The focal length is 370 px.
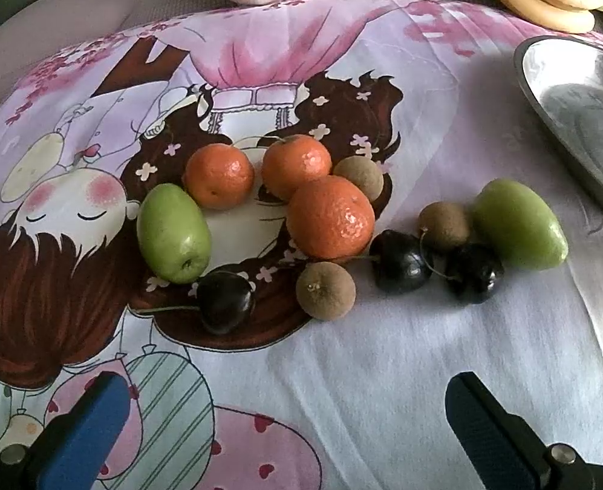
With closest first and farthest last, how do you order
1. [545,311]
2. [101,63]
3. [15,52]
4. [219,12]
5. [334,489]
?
1. [334,489]
2. [545,311]
3. [101,63]
4. [219,12]
5. [15,52]

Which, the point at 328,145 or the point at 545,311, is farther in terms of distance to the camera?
the point at 328,145

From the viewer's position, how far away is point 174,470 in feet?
0.44

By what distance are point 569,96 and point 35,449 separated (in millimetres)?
382

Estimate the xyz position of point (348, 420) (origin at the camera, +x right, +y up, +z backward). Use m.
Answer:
(0.020, -0.073, -0.141)

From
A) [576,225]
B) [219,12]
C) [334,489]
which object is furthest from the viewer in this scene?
[219,12]

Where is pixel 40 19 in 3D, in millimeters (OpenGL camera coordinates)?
(-564, 516, -554)

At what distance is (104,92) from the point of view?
0.28 metres

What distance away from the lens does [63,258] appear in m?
0.19

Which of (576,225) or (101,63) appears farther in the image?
(101,63)

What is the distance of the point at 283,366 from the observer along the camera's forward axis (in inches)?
6.19

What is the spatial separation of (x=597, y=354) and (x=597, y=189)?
91 mm

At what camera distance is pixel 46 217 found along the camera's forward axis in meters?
0.20

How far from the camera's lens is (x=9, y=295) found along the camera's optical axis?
0.588 ft

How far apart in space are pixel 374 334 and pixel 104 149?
217mm

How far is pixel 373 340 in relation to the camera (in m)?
0.16

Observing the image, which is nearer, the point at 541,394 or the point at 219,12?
the point at 541,394

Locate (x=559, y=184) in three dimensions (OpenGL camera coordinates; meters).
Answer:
(0.160, 0.040, -0.188)

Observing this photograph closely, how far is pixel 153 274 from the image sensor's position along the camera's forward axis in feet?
0.62

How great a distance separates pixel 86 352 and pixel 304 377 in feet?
0.38

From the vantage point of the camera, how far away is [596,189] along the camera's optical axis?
0.16 m

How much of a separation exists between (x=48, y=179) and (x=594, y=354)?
0.36 metres

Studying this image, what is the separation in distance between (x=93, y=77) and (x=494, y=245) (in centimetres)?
37.0
